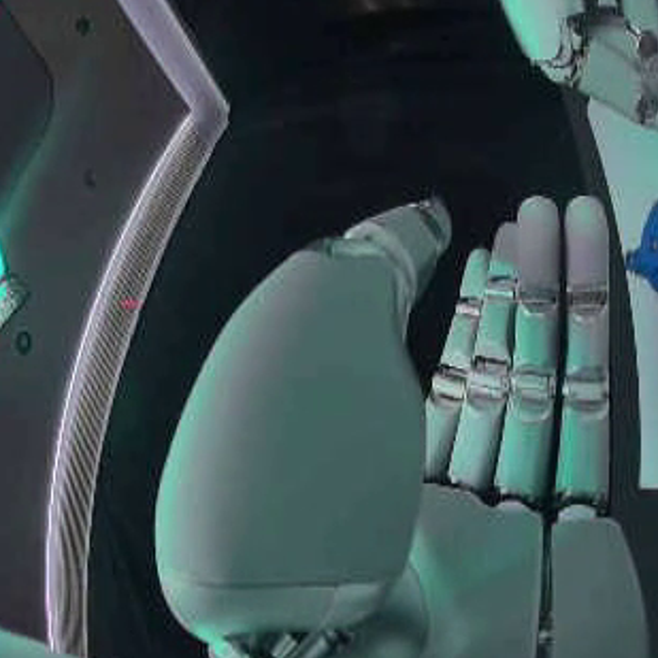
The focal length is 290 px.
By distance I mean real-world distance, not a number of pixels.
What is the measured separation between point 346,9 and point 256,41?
47.2 centimetres

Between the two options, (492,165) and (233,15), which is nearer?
(492,165)

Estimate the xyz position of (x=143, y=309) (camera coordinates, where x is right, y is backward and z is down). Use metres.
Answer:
(-0.810, -1.159, -0.058)

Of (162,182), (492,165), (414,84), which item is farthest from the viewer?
(162,182)

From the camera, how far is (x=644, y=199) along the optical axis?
147 mm

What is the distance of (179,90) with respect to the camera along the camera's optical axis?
3.943 ft

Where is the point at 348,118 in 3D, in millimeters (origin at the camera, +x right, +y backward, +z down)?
(50, -999, -638)

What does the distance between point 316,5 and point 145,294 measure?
1.257 m

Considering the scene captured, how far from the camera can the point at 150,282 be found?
1.179m

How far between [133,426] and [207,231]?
67.1cm

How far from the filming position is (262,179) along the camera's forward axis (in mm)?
1082

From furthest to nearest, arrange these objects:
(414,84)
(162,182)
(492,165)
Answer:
(162,182) → (414,84) → (492,165)

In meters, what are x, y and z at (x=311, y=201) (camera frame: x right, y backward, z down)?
(-0.063, -0.926, -0.331)

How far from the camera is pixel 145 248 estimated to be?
1.161m

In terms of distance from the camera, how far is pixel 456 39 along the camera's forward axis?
0.896 metres

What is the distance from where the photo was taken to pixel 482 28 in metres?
0.837

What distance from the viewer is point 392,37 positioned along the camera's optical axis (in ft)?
3.356

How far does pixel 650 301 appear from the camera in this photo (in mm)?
145

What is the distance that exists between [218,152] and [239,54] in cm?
43.3

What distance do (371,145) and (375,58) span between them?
505 mm

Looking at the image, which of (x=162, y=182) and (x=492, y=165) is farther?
(x=162, y=182)

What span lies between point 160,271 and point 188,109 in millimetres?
670

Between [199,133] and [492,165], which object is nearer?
[492,165]
